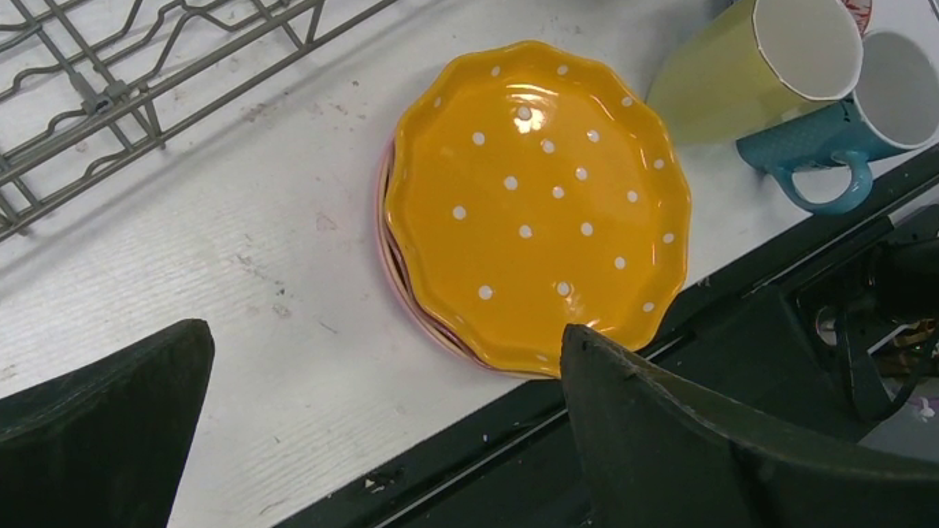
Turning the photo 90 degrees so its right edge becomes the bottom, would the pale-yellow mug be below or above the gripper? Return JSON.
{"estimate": "below"}
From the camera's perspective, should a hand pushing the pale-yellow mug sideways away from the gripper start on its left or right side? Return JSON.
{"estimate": "left"}
